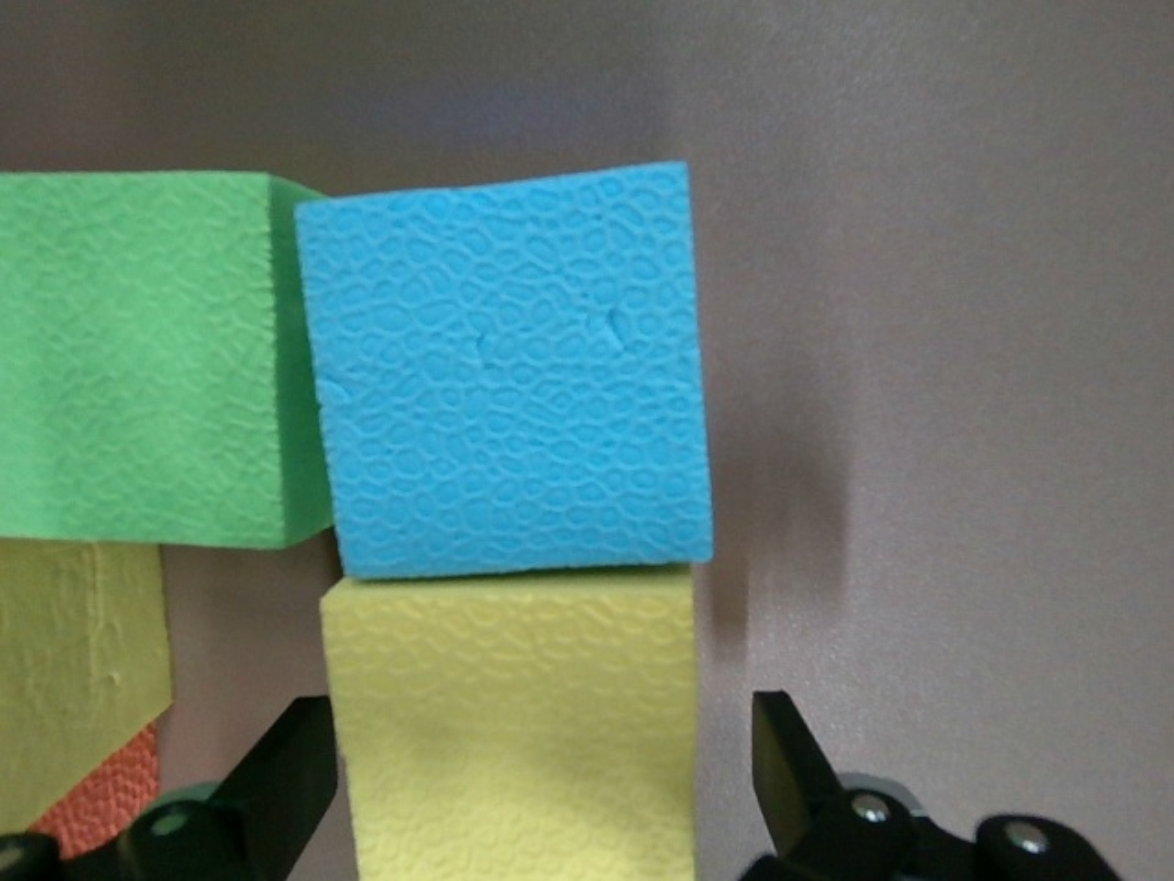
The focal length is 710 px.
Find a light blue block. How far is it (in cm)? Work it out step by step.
Location: (503, 329)
Endpoints: (491, 187), (518, 569)
Apparent span = √((518 − 491)² + (569 − 187)²) = 383 px
True span ≈ 5.6 cm
Depth = focal length × true span ÷ apparent span = 710 × 5.6 ÷ 383 = 10.4 cm
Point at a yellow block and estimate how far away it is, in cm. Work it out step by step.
Location: (516, 711)
Endpoints: (339, 737), (695, 722)
Apparent span = √((695 − 339)² + (737 − 722)²) = 356 px
True span ≈ 5.6 cm
Depth = focal length × true span ÷ apparent span = 710 × 5.6 ÷ 356 = 11.2 cm
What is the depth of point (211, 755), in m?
0.190
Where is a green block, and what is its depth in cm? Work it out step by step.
Location: (160, 421)
Endpoints: (166, 173), (166, 542)
Apparent span = 542 − 173 = 369 px
True span ≈ 5.7 cm
Depth = focal length × true span ÷ apparent span = 710 × 5.7 ÷ 369 = 11.0 cm
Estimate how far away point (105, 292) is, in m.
0.108
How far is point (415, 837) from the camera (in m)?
0.114
